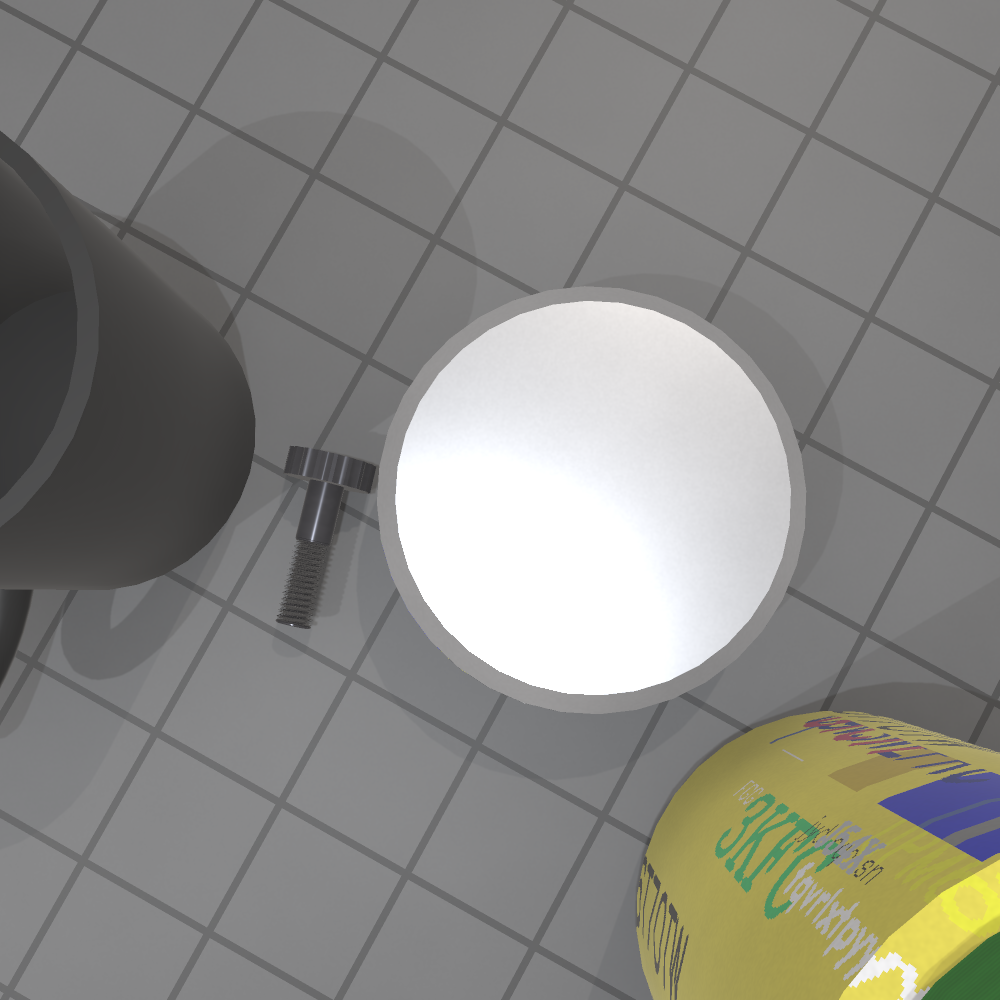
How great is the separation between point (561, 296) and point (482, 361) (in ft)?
0.07

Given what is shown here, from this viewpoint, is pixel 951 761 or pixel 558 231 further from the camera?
pixel 558 231

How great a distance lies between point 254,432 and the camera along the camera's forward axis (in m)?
0.26

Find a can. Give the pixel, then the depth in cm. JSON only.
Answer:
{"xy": [591, 500], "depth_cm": 22.7}

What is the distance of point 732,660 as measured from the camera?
228 millimetres

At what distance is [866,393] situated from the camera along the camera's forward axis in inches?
10.40

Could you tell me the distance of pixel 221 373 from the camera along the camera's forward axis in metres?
0.24

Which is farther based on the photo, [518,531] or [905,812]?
[518,531]

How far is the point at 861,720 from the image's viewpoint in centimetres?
23.4

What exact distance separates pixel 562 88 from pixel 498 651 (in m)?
0.13

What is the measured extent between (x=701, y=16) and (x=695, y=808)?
7.01 inches

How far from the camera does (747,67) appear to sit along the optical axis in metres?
0.27

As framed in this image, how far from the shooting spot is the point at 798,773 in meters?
0.20

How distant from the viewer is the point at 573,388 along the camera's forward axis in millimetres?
229

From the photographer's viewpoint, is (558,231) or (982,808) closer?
(982,808)

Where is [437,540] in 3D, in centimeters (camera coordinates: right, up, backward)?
(-1.2, -0.8, -22.7)

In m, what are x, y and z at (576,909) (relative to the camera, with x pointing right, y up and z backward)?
(0.017, -0.089, -0.255)

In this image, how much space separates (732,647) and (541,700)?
0.126ft
